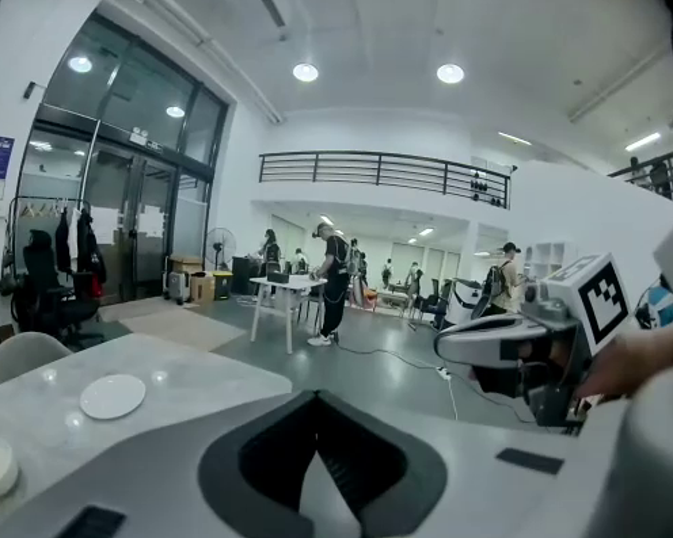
1. Which is the far one, the spot at pixel column 460, row 317 or the spot at pixel column 372, row 109?
The spot at pixel column 372, row 109.
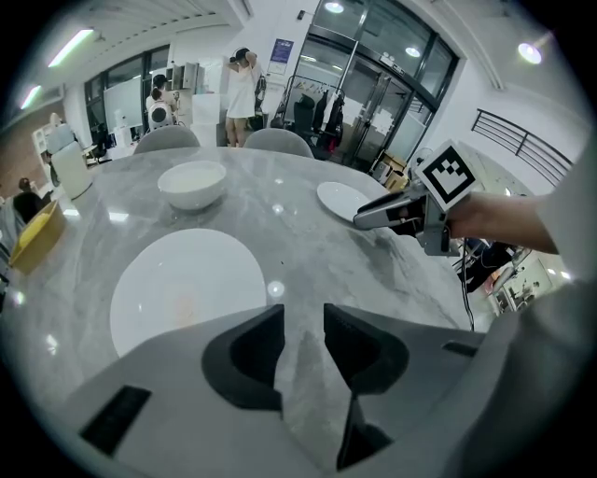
2. Which is the far one, the spot at pixel column 334, row 114 or the spot at pixel column 187, row 248?
The spot at pixel column 334, row 114.
